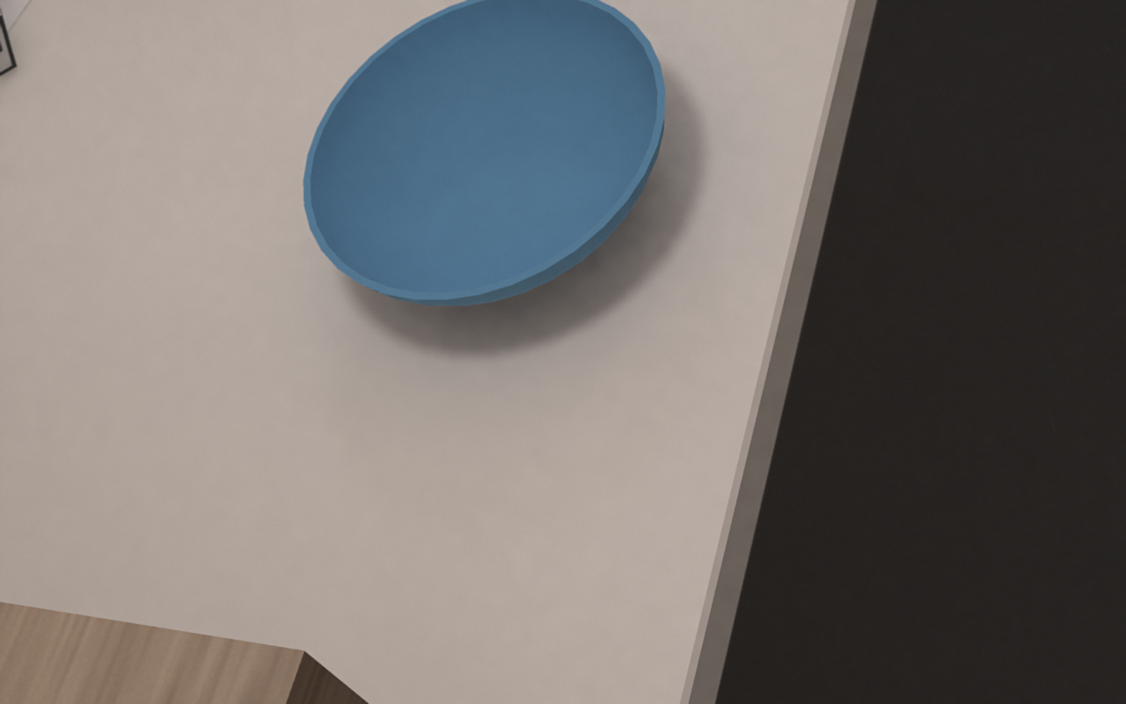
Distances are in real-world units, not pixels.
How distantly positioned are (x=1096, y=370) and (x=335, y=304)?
724 millimetres

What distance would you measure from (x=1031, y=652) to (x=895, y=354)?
0.840 ft

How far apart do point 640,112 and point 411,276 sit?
0.346 feet

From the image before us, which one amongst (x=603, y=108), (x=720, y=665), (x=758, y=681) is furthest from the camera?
(x=758, y=681)

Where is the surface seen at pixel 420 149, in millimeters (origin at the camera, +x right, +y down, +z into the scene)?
(-57, -81, 666)

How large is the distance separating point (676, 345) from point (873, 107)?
2.806 ft

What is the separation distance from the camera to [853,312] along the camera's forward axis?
4.235ft

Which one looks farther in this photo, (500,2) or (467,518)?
(500,2)

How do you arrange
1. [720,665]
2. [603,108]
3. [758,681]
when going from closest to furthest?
[720,665] < [603,108] < [758,681]

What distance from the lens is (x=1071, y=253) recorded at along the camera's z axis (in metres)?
1.25

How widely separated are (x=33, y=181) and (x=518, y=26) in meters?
0.24

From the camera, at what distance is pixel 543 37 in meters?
0.66

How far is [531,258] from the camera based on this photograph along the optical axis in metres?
0.62

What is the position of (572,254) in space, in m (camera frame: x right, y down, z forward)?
(0.003, -0.034, 0.576)

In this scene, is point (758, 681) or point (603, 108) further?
point (758, 681)

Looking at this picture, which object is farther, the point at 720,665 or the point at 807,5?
the point at 807,5

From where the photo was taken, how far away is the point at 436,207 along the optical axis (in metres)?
0.65

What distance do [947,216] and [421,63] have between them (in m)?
0.73

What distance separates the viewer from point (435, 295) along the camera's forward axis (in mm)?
585

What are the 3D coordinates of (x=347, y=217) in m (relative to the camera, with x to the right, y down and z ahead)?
(-0.083, -0.051, 0.641)

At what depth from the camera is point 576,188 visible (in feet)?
2.08

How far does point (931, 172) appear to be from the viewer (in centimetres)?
133.5

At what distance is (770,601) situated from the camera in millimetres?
1189
